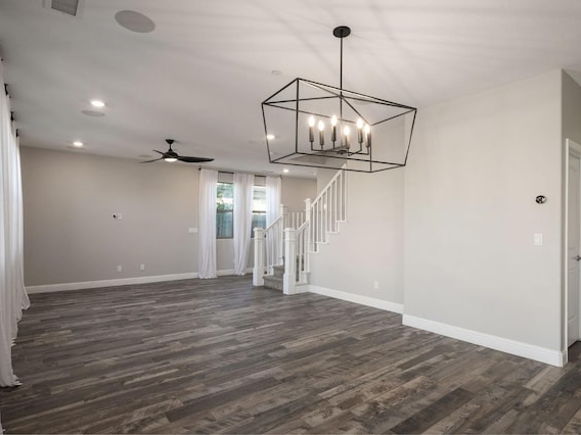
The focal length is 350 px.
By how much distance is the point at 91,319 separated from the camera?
525 centimetres

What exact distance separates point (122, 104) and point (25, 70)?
110 centimetres

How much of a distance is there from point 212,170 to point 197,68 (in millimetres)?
5793

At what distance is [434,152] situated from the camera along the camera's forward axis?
4553 millimetres

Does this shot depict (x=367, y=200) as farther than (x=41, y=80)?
Yes

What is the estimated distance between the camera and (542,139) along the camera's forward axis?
361cm

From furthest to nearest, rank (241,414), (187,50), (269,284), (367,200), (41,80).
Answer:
1. (269,284)
2. (367,200)
3. (41,80)
4. (187,50)
5. (241,414)

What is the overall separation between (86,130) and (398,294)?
570 centimetres

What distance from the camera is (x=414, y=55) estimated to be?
3.21 m

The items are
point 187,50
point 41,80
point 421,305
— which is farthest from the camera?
point 421,305

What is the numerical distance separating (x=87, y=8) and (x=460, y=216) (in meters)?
4.22

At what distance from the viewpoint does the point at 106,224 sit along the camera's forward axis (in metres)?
7.92

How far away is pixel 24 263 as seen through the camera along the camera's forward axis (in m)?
7.04

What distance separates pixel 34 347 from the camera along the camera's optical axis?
4.04 meters

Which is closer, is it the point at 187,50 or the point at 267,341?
the point at 187,50

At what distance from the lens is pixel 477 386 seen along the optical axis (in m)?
3.04

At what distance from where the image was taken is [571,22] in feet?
8.70

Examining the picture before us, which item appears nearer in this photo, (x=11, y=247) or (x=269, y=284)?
(x=11, y=247)

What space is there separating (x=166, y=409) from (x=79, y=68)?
330cm

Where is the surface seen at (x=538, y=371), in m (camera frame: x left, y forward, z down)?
(-2.40, 3.35, 1.49)

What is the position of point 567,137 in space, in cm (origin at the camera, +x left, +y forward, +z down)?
(-290, 362, -84)

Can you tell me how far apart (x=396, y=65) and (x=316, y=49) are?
87cm

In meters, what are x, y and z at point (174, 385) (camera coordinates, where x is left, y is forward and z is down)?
(1.01, 3.08, 1.47)
